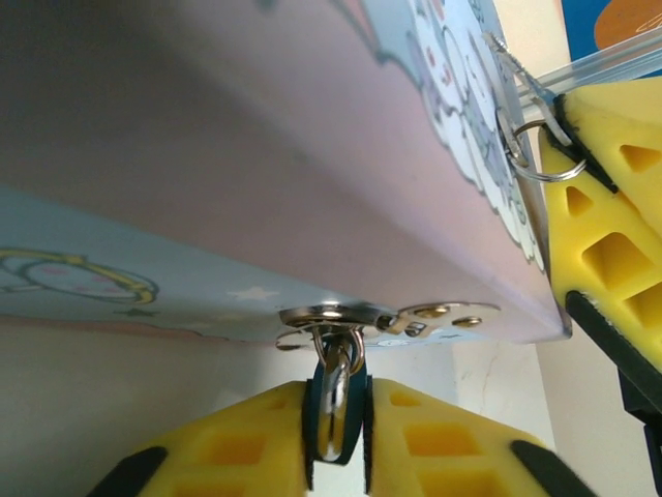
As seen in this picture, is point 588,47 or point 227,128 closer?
point 227,128

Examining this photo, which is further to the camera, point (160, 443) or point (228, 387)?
point (228, 387)

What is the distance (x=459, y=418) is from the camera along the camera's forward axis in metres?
0.071

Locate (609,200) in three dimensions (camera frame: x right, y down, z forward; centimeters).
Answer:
(5.4, -0.9, 7.8)

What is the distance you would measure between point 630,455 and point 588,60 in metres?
0.533

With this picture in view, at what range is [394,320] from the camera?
0.071 metres

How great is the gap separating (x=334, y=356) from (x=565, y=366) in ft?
1.819

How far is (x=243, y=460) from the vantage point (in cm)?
6.2

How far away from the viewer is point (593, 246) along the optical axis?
0.291 feet

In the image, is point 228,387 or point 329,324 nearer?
point 329,324

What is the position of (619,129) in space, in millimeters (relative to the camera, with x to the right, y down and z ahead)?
(52, -21, 73)

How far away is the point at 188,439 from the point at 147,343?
2.9 centimetres

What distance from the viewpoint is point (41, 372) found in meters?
0.070

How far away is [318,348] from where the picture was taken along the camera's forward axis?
0.077 metres

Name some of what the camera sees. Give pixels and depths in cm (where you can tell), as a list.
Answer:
- hasp (342, 314): 7.0 cm
- padlock (333, 412): 7.4 cm
- tin (259, 154)
- wire key ring (539, 154)

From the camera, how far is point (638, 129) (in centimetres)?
7.1

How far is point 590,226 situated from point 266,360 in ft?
0.283

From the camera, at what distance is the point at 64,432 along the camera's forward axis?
71 millimetres
